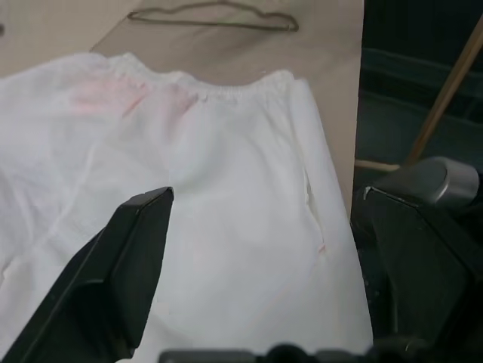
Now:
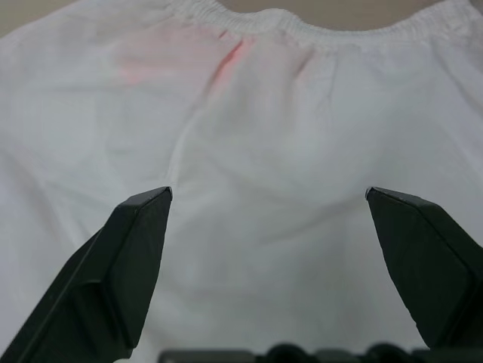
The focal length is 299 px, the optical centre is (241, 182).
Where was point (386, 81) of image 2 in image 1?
[232, 117]
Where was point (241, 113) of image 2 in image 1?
[138, 134]
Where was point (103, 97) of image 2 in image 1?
[57, 123]
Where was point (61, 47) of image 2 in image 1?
[35, 90]
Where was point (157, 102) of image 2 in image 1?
[90, 127]
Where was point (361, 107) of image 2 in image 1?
[212, 132]
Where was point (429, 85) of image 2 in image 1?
[256, 120]
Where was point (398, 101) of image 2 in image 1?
[235, 129]
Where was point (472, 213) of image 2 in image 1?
[255, 191]
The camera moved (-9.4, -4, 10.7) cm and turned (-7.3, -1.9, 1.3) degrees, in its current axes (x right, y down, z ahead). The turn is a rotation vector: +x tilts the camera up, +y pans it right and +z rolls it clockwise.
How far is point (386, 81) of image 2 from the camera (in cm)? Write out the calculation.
Match in image 1: (232, 117)
Lens distortion: small
With the camera's turn undone = (232, 117) rotated by (7.3, 1.9, -1.3) degrees = (240, 76)
Shift in x = 240 − 386 = -146 px
Pixels from centre = 240 − 241 = -1 px
Depth = (focal length × move right − pixels from centre × move ahead) ÷ shift = (299 × (-9.4) − (-1) × 10.7) ÷ (-146) = (-2810.6 − (-10.7)) ÷ (-146) = -2799.9 ÷ (-146) = 19.2 cm
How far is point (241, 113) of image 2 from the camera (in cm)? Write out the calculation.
Match in image 1: (138, 134)
Lens distortion: small
With the camera's turn undone = (138, 134) rotated by (7.3, 1.9, -1.3) degrees = (145, 97)
Shift in x = 145 − 241 = -96 px
Pixels from centre = 145 − 241 = -96 px
Depth = (focal length × move right − pixels from centre × move ahead) ÷ shift = (299 × (-9.4) − (-96) × 10.7) ÷ (-96) = (-2810.6 − (-1027.2)) ÷ (-96) = -1783.4 ÷ (-96) = 18.6 cm
